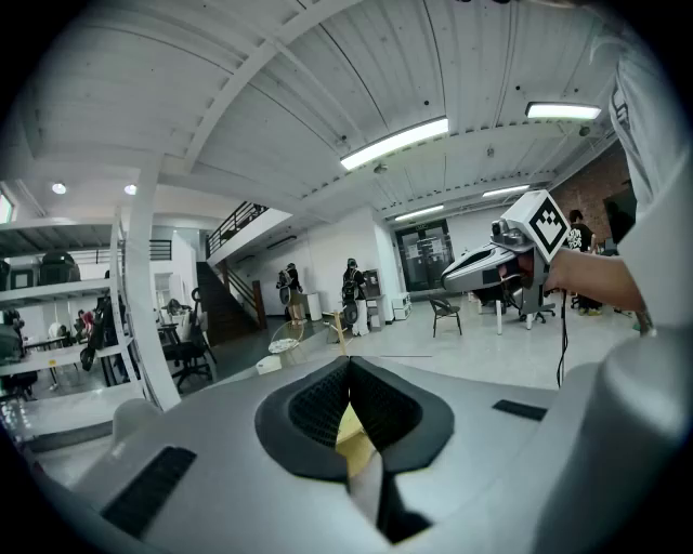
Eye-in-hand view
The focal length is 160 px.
How do pixel (482, 160) and pixel (210, 262) compare, which is closer to the camera?
Pixel (482, 160).
Can you measure pixel (482, 160) to pixel (348, 182)? In meters, please.
2.58 meters.
Let me know how far beyond pixel (288, 341) pixel (405, 306) sits along the viewing direction. In meters, please.
1.68 meters.
Who's closer to the camera, pixel (425, 203) or pixel (348, 182)?
Pixel (348, 182).
So how far away from us is pixel (439, 273) in this picture? In meters, please.
5.25 meters.
